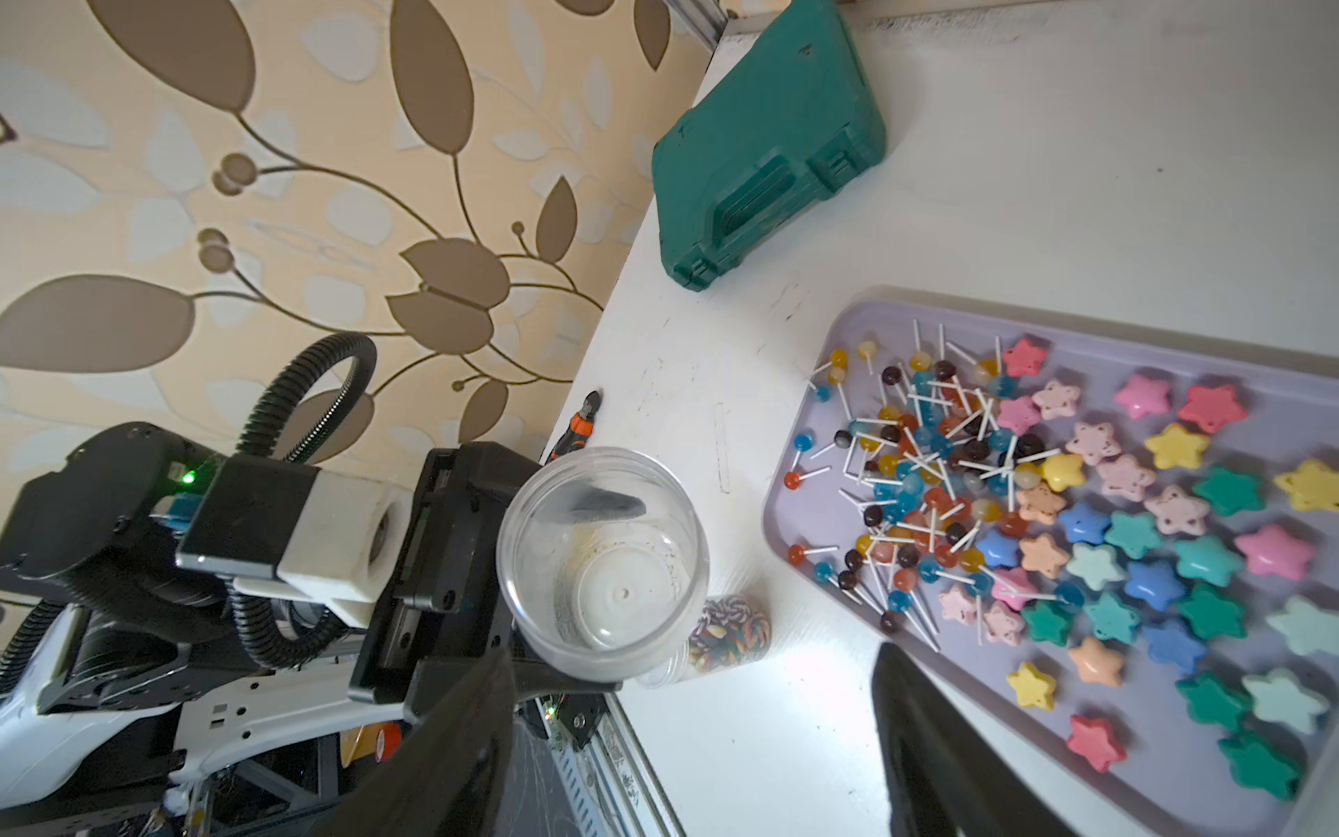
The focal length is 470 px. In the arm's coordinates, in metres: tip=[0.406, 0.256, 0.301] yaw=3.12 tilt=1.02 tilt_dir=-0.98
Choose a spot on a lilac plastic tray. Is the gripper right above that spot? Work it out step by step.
Lilac plastic tray: pixel (1174, 786)
Where the gripper would land: (990, 610)
Offset right in the image ≈ 0.064 m
Offset up in the image ≈ -0.074 m
Image right, in the arm's axes = (cos(yaw), sin(yaw)) = (cos(3.12), sin(3.12)) = (-1.000, 0.022)
Image up, in the arm's axes = (-sin(yaw), cos(yaw)) = (-0.022, -1.000)
Move = offset right × image right + offset up × image up = 0.064 × (-1.000, 0.022) + (-0.074) × (-0.022, -1.000) = (-0.062, 0.075) m
Target = tip + move = (0.406, 0.256) + (-0.062, 0.075) = (0.344, 0.331) m
Length of the move = √((-0.062)² + 0.075²) = 0.097 m
Lined up (within 0.02 m)? 0.097 ≥ 0.02, so no
